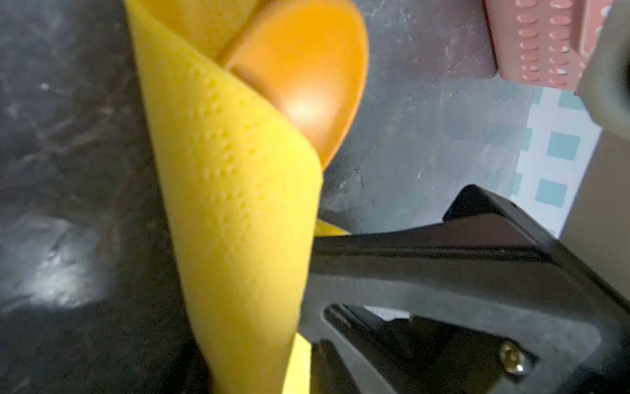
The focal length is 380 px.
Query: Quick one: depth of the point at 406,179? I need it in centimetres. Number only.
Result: 19.8
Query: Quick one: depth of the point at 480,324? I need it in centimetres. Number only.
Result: 10.9
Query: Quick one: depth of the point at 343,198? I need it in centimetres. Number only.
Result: 14.6
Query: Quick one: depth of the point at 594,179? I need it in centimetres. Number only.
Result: 12.6
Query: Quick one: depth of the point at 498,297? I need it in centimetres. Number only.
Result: 10.7
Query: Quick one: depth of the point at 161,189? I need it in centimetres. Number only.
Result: 7.5
